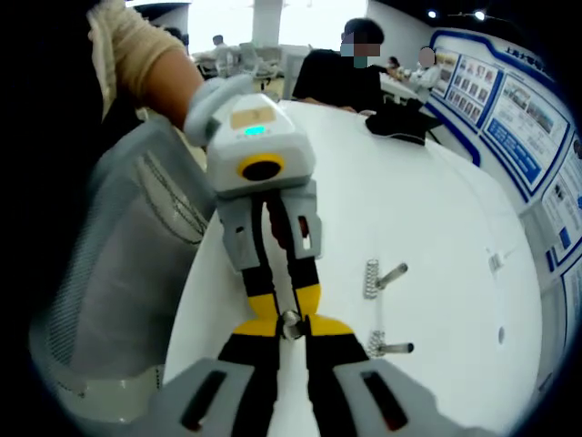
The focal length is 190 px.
Query: What distance is pixel x=385, y=232 from the camera at?
Options: 55.4 cm | 13.8 cm | 6.9 cm | 27.6 cm
Result: 27.6 cm
Query: What distance is pixel x=444, y=121 from the camera at?
Options: 209.2 cm | 127.2 cm
Result: 209.2 cm
Query: What distance is pixel x=384, y=73 from the camera at?
Options: 58.9 cm | 197.3 cm | 32.2 cm | 107.8 cm
Result: 197.3 cm
